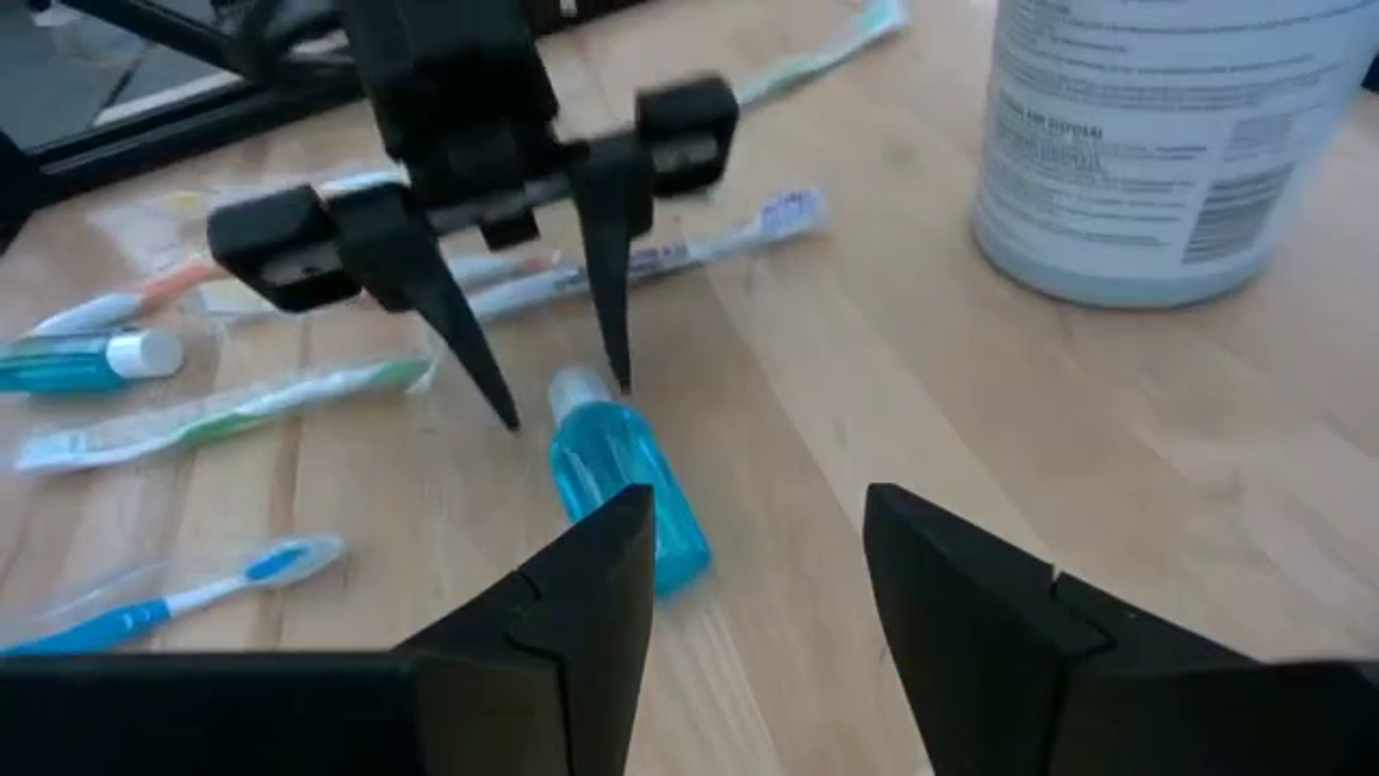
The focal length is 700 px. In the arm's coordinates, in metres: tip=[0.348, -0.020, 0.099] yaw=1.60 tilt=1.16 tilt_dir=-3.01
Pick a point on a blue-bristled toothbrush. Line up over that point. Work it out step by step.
Blue-bristled toothbrush: pixel (298, 557)
Where the gripper would land: (820, 736)
Error right in the picture ≈ -0.167 m
Error up in the picture ≈ 0.062 m
Picture right, in the arm's axes = (cos(yaw), sin(yaw)) = (cos(1.60), sin(1.60)) = (-0.029, 1.000)
Picture up, in the arm's axes = (-sin(yaw), cos(yaw)) = (-1.000, -0.029)
Move = error right × picture right + error up × picture up = -0.167 × (-0.029, 1.000) + 0.062 × (-1.000, -0.029) = (-0.057, -0.169) m
Goal = tip + move = (0.348, -0.020) + (-0.057, -0.169) = (0.291, -0.189) m
Length of the move = √((-0.057)² + (-0.169)²) = 0.178 m
Lined up before the move (within 0.02 m)? 0.178 ≥ 0.02, so no
